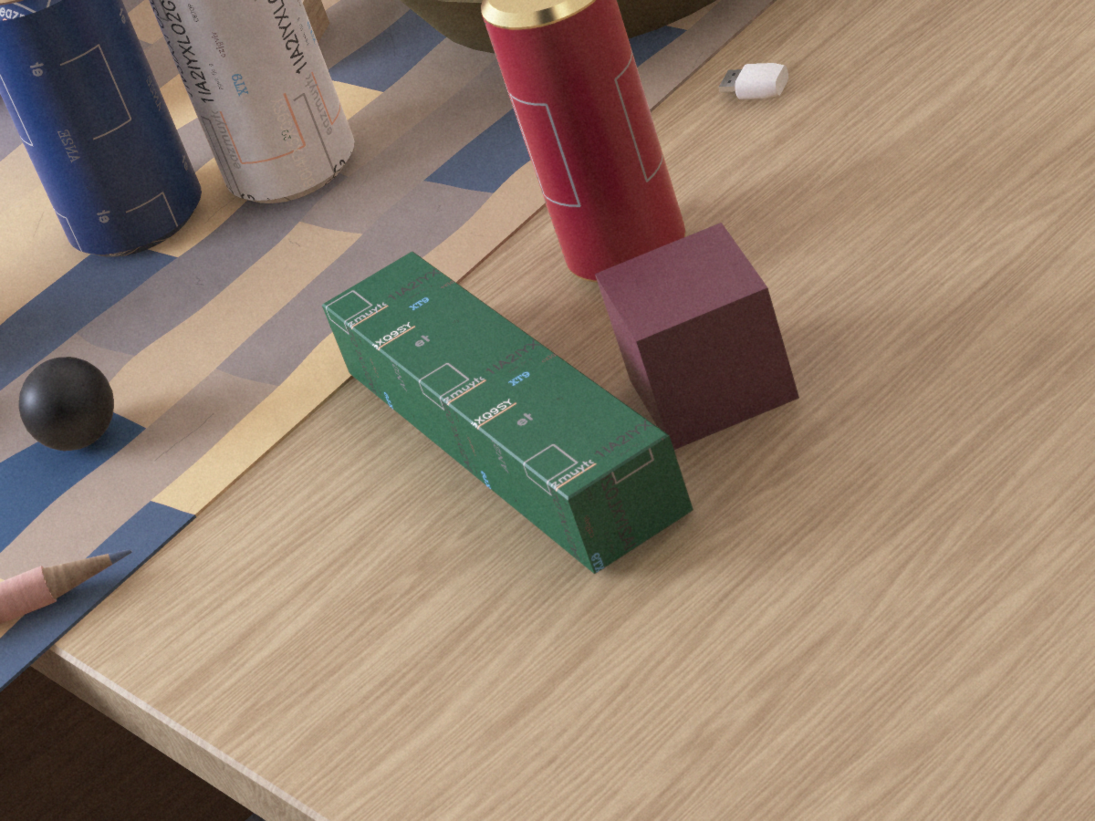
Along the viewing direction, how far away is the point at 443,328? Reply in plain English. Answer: The scene depth at the point at 443,328 is 1095 millimetres.
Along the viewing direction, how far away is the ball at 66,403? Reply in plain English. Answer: The scene depth at the ball at 66,403 is 1143 millimetres.
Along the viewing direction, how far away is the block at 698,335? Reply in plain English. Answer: The scene depth at the block at 698,335 is 1031 millimetres.
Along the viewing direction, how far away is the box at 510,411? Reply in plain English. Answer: The scene depth at the box at 510,411 is 1037 millimetres.
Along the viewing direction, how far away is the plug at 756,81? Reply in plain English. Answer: The scene depth at the plug at 756,81 is 1236 millimetres.
